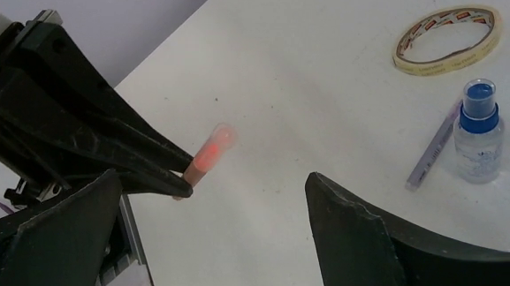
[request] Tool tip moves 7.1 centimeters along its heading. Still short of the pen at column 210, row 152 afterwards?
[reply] no
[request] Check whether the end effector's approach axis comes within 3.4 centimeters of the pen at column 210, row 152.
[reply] yes
